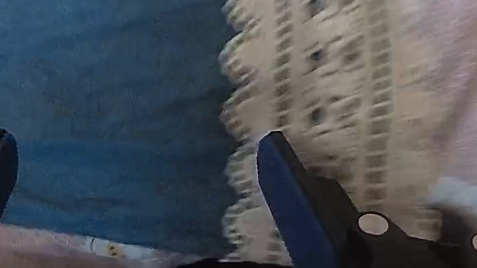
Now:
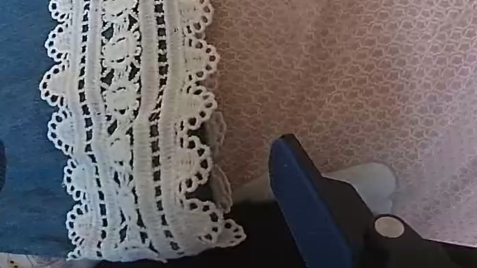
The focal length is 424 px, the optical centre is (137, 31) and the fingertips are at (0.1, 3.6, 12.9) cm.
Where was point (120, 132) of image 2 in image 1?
[334, 123]
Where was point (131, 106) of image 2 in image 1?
[348, 95]
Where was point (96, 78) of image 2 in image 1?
[300, 56]
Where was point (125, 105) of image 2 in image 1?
[339, 93]
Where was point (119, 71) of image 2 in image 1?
[332, 52]
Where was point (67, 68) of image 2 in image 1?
[257, 39]
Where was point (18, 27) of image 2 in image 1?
out of view
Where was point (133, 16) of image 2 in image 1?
out of view
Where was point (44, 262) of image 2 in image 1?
[159, 255]
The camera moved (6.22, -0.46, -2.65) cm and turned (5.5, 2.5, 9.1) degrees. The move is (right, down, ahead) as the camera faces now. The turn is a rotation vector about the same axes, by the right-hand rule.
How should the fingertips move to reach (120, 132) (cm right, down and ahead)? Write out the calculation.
Same point in image 1: (334, 123)
Lens distortion: noticeable, but triangulation still works here
Without the rotation = (334, 123) rotated by (-5.5, -2.5, -9.1) degrees = (331, 133)
Parallax in x = 331 - 120 = 211 px
Pixels from centre = 331 - 137 = 194 px
Depth = (focal length * move right - pixels from centre * move ahead) / parallax = (424 * 6.22 - 194 * (-2.65)) / 211 = (2637.28 - (-514.1)) / 211 = 3151.38 / 211 = 14.9 cm
Right of the camera = (x - centre x) * depth / focal length = (120 - 137) * 14.9 / 424 = -0.6 cm
Down from the camera = (y - centre y) * depth / focal length = (132 - 31) * 14.9 / 424 = 3.5 cm
From the fingertips = (right, down, depth) - fingertips = (-0.6, 3.5, 14.9) - (0.1, 3.6, 12.9) = (-0.7, -0.1, 2.0) cm
Between the fingers? no
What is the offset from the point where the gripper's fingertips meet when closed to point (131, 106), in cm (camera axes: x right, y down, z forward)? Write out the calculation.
Same point in image 1: (348, 95)
Lens distortion: too large to triangulate
Depth by eye ≈ 14.6 cm
Right of the camera = (x - centre x) * depth / focal length = (131 - 137) * 14.6 / 424 = -0.2 cm
Down from the camera = (y - centre y) * depth / focal length = (106 - 31) * 14.6 / 424 = 2.6 cm
From the fingertips = (right, down, depth) - fingertips = (-0.2, 2.6, 14.6) - (0.1, 3.6, 12.9) = (-0.3, -1.0, 1.7) cm
Between the fingers? no
